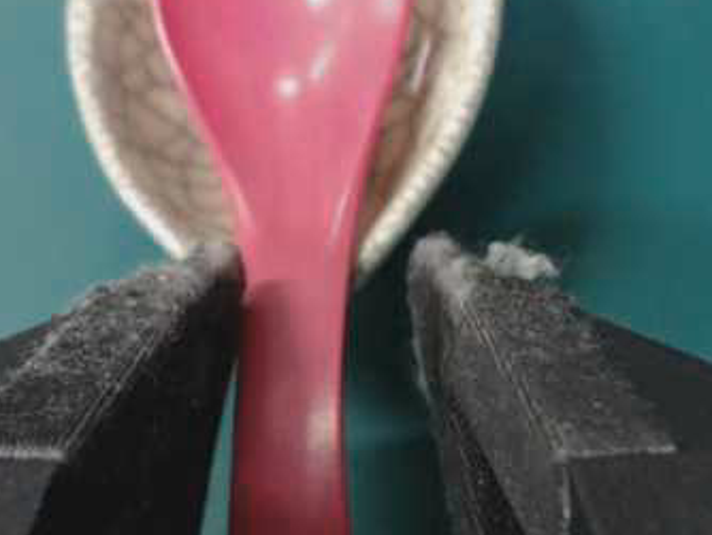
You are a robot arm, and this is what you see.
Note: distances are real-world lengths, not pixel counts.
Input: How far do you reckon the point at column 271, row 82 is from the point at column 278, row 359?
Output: As the crow flies, the point at column 271, row 82 to the point at column 278, row 359 is 4.3 cm.
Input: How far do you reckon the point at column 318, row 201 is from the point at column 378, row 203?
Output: As the crow flies, the point at column 318, row 201 to the point at column 378, row 203 is 0.9 cm.
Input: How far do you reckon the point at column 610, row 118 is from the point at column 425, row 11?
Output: As the crow flies, the point at column 610, row 118 to the point at column 425, row 11 is 3.3 cm.
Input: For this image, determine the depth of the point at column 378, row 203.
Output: Measured from the camera, the point at column 378, row 203 is 18.8 cm away.
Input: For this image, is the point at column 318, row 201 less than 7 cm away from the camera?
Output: No
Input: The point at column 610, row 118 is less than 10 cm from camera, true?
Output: No
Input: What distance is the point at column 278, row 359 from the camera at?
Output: The distance between the camera and the point at column 278, row 359 comes out to 17.1 cm.
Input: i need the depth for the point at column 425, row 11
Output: The scene depth at the point at column 425, row 11 is 20.2 cm.
